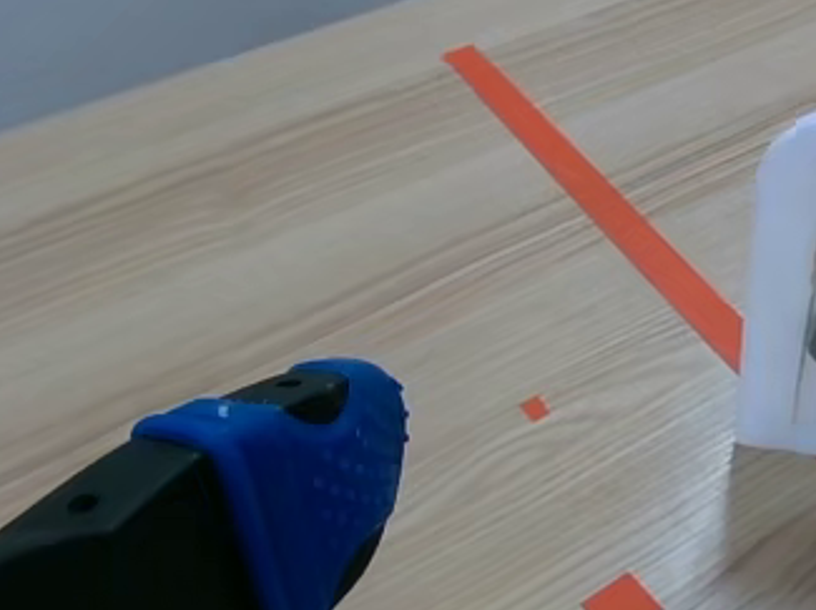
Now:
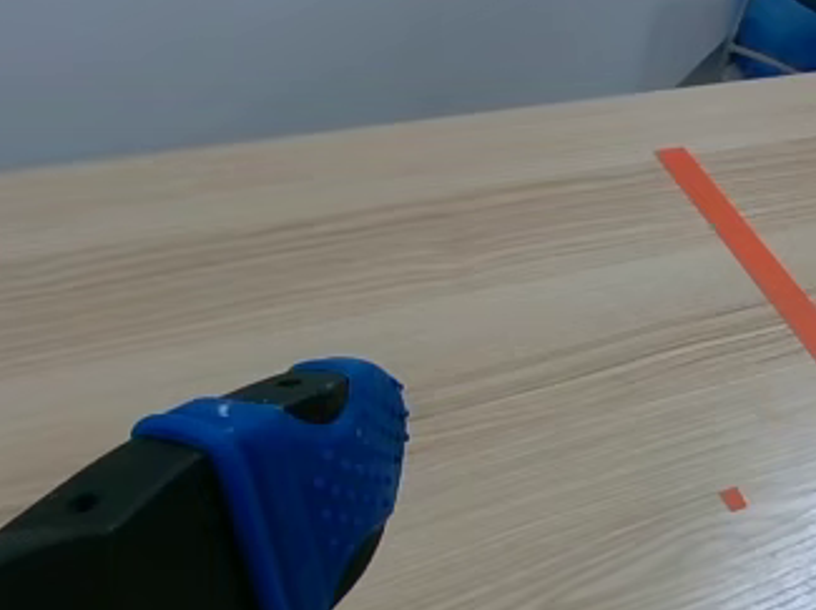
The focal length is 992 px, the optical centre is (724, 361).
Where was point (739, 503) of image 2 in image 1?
[540, 411]
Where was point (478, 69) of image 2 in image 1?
out of view
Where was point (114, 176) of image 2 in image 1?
out of view
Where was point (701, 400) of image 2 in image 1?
[498, 312]
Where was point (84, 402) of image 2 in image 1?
out of view
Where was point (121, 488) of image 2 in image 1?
on the gripper
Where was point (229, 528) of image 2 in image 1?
on the gripper
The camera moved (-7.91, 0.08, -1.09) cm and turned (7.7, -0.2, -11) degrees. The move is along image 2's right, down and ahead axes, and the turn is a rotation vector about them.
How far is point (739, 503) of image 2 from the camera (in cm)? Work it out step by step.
Match in image 1: (540, 411)
Lens distortion: small
With the camera's turn undone = (540, 411) rotated by (-7.7, 0.2, 11) degrees = (522, 509)
Parallax in x = 522 - 739 = -217 px
Pixels from centre = 522 - 724 = -202 px
Depth = (focal length · move right - pixels from centre · move ahead) / parallax = (992 · (-7.91) - (-202) · (-1.09)) / (-217) = (-7846.72 - 220.18) / (-217) = -8066.9 / (-217) = 37.2 cm
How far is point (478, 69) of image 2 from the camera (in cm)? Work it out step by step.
Match in image 1: out of view, so can't triangulate
Depth by eye ≈ 128.4 cm
